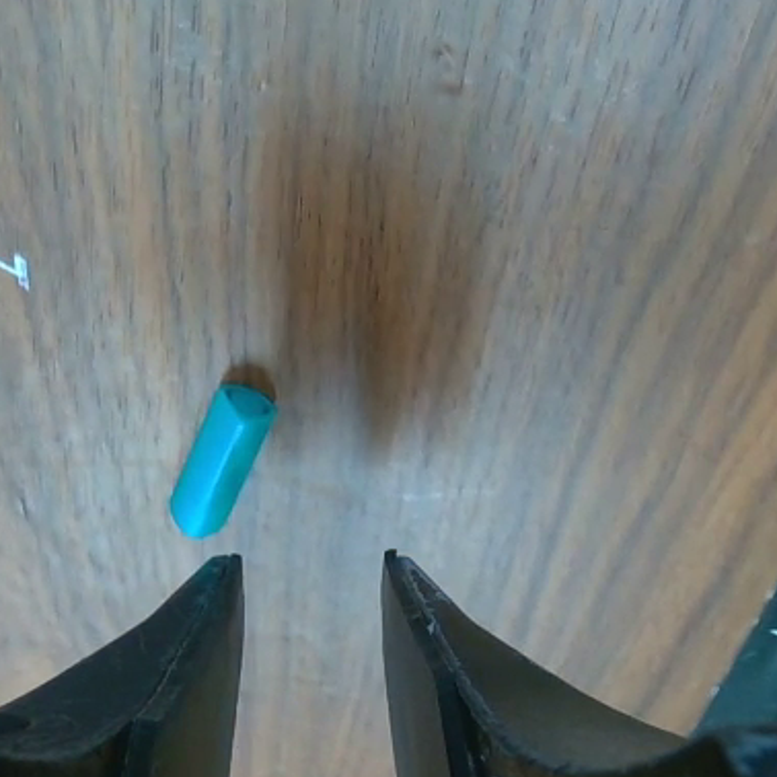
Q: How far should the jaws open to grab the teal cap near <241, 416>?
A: 0.5 inches
